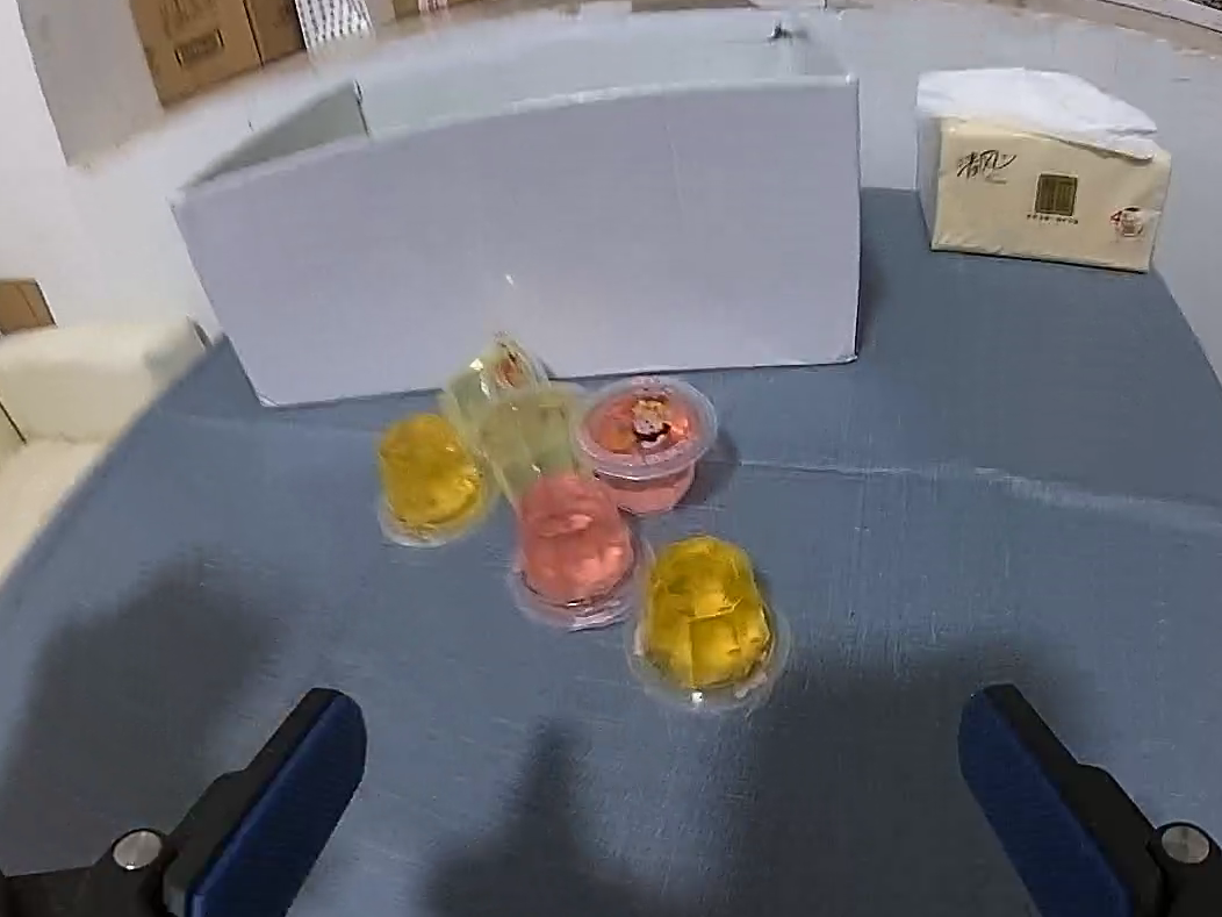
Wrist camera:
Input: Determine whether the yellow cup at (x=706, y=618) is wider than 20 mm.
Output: Yep
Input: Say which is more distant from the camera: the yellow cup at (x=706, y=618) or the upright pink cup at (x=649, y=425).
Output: The upright pink cup
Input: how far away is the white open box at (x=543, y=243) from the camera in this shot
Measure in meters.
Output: 0.250 m
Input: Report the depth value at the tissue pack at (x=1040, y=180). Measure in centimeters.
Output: 29.9 cm
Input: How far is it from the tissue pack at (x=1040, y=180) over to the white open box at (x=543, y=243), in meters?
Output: 0.249 m
